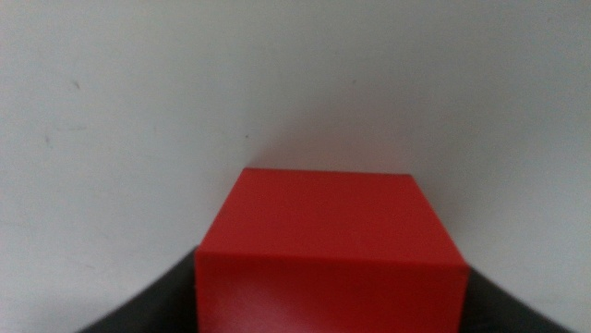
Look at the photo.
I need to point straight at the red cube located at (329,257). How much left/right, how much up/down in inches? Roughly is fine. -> 0 in right / 1 in up.
